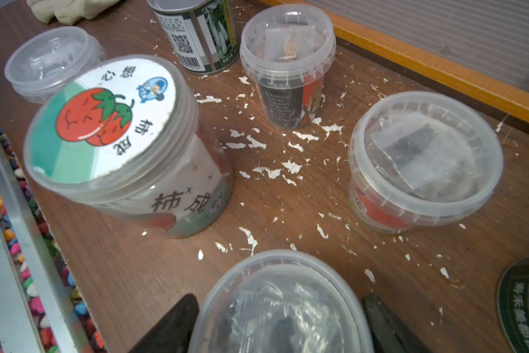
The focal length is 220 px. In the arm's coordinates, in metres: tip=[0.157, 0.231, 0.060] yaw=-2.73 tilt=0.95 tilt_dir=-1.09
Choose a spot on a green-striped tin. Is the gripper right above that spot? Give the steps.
Green-striped tin: pixel (197, 29)
Where the gripper would land: (279, 308)
Error right in the image ≈ -0.078 m
Error up in the image ≈ 0.215 m
Image right, in the arm's axes = (cos(yaw), sin(yaw)) = (cos(-2.73), sin(-2.73)) = (-0.916, -0.400)
Image up, in the arm's axes = (-sin(yaw), cos(yaw)) = (0.400, -0.916)
Move = error right * image right + error up * image up = -0.078 * (-0.916, -0.400) + 0.215 * (0.400, -0.916) = (0.157, -0.166) m
Goal = tip + move = (0.157, 0.231) + (0.157, -0.166) = (0.314, 0.065) m
Length of the move = sqrt(0.157^2 + (-0.166)^2) = 0.228 m
Lined up (within 0.02 m)? 0.228 >= 0.02, so no
